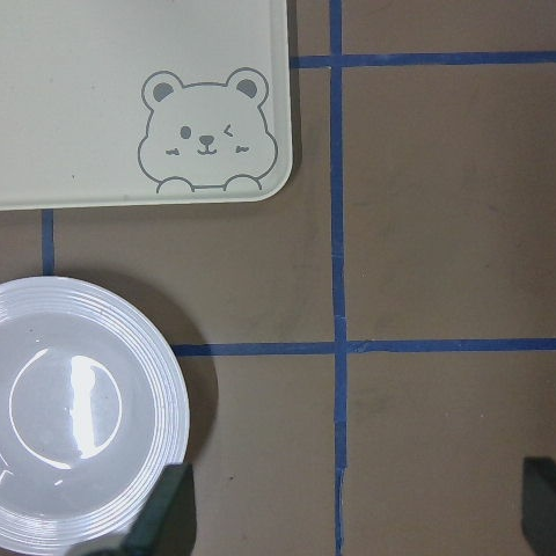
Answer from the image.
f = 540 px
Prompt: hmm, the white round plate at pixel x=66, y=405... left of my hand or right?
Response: left

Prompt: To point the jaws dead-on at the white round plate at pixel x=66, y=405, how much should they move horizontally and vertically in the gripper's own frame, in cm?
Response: 22.0 centimeters to the left; 8.1 centimeters down

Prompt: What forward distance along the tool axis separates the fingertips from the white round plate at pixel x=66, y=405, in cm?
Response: 28.2 centimeters

